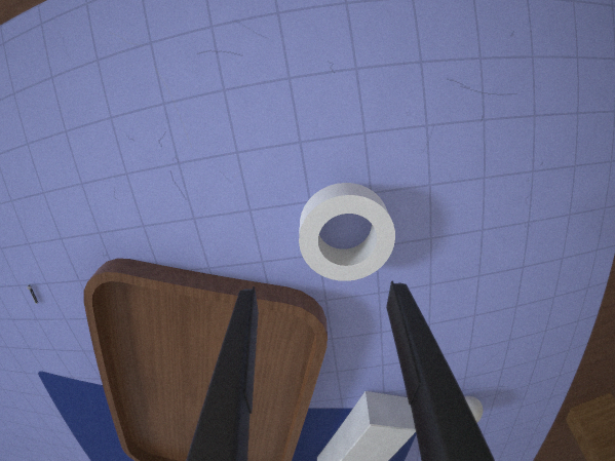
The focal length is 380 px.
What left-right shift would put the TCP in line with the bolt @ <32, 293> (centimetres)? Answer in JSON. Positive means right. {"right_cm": -21.9}
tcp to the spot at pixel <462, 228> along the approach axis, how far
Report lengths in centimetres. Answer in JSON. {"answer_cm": 9.3}
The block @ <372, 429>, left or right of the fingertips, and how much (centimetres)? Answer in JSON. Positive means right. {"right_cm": 4.7}
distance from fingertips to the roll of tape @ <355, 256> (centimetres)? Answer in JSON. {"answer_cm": 10.2}
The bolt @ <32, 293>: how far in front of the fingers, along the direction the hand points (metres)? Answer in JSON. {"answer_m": 0.092}
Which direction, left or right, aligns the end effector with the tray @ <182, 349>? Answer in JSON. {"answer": "left"}
